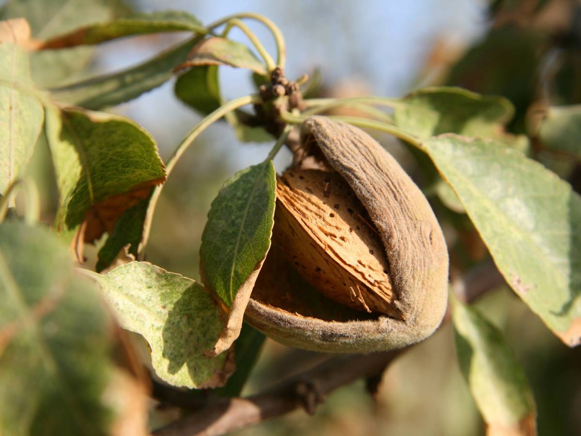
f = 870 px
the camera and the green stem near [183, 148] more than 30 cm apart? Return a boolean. False
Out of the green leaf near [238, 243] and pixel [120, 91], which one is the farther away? Pixel [120, 91]
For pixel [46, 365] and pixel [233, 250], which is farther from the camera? Pixel [233, 250]
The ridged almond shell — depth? ~13.8 cm
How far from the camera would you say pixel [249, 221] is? ~13.6 cm
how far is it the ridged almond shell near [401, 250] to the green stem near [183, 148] ~4.1 cm
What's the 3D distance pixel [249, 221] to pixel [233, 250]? ~0.5 cm
